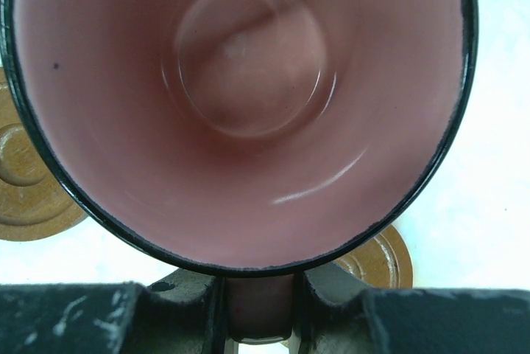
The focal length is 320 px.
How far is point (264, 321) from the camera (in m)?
0.085
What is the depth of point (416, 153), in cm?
7.2
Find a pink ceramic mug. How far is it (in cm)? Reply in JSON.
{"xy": [241, 123], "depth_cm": 14.1}
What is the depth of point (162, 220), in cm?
7.5
